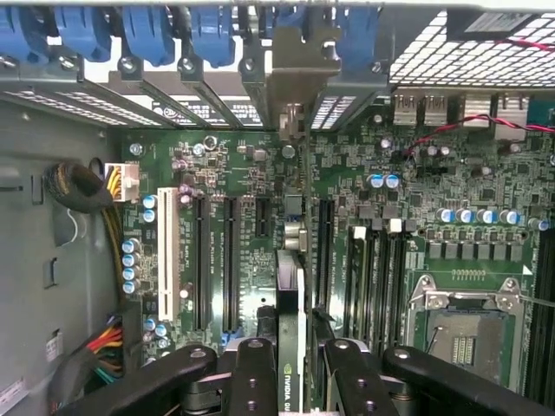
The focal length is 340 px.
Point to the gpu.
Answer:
(290, 320)

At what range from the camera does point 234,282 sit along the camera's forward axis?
229mm

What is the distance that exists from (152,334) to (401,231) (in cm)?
17.6

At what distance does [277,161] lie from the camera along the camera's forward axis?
0.222 m

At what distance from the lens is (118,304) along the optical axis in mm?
232

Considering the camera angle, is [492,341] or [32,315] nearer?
[32,315]

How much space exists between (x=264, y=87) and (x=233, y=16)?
0.087 feet

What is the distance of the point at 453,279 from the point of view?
224 millimetres

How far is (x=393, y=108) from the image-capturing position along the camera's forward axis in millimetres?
203

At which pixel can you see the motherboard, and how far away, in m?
(234, 174), 0.224 m

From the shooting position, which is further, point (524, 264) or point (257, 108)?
point (524, 264)

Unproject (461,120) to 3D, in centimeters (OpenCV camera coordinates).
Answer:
(9.2, -4.6, 16.9)

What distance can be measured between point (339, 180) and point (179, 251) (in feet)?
0.378

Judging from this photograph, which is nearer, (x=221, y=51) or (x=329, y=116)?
(x=221, y=51)

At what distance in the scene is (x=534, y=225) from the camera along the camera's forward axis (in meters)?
0.218

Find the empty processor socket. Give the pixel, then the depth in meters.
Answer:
[464,334], 0.226 meters

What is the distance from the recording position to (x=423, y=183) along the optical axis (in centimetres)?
21.9

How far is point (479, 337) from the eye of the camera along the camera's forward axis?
226 millimetres

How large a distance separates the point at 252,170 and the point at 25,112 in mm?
122

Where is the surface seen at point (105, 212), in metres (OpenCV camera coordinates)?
(-0.108, 0.000, 0.214)
